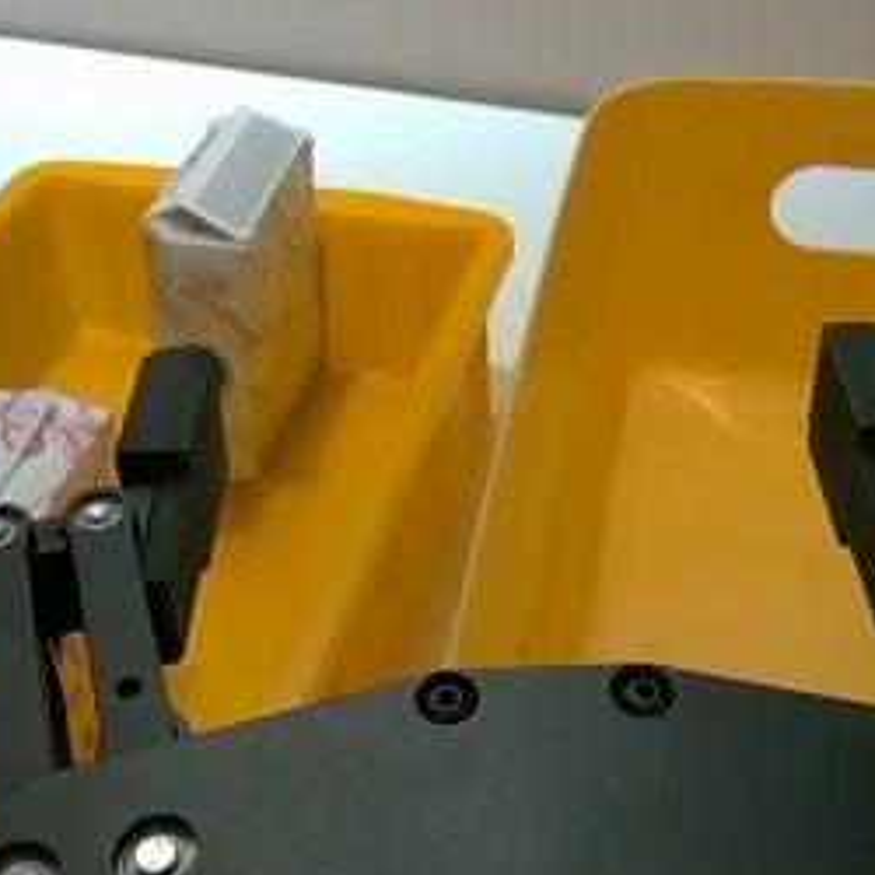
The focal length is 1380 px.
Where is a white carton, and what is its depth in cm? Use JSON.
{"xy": [236, 271], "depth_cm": 39.5}
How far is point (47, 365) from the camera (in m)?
0.503
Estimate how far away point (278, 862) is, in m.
0.107
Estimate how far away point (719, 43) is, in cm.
62.5
